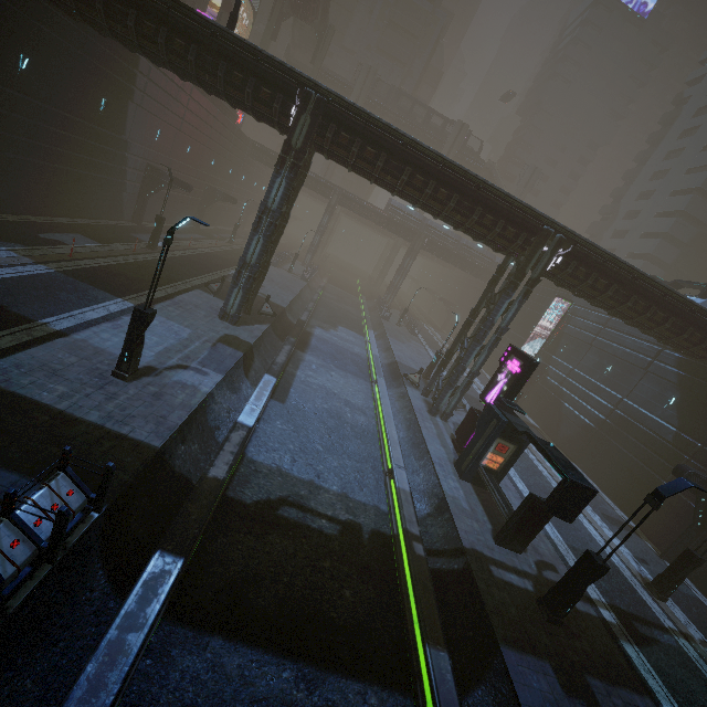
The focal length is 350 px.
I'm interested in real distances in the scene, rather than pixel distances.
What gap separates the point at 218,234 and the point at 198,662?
43975 millimetres

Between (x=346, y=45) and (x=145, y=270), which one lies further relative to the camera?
(x=346, y=45)

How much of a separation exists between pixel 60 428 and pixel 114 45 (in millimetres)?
23817

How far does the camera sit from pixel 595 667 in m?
9.84

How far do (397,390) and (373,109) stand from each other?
53.8 m

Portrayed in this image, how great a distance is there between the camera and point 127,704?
19.4 ft

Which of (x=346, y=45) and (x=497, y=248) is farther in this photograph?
(x=346, y=45)

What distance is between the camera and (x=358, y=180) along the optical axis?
234 ft

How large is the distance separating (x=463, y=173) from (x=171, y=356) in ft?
51.0

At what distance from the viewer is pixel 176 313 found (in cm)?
1770

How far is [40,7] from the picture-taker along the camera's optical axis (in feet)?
52.3

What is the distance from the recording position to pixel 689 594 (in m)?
16.4

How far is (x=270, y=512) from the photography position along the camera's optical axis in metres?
10.8

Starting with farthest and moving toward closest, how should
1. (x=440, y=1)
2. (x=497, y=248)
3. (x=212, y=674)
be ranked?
(x=440, y=1), (x=497, y=248), (x=212, y=674)

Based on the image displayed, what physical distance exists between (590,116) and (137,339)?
90.3 m

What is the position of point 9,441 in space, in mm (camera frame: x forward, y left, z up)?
(7812, 7605, -1941)

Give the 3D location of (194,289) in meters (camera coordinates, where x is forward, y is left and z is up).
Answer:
(21.98, 9.86, 3.95)

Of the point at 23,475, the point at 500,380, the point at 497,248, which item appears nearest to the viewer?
the point at 23,475

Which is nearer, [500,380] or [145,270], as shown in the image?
[500,380]

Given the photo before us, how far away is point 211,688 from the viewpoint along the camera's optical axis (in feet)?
21.5

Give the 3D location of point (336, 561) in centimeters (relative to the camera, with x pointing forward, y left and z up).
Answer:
(1034, 50, -609)

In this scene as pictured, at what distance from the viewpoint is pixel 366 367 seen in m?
27.7

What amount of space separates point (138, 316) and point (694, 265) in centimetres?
6440
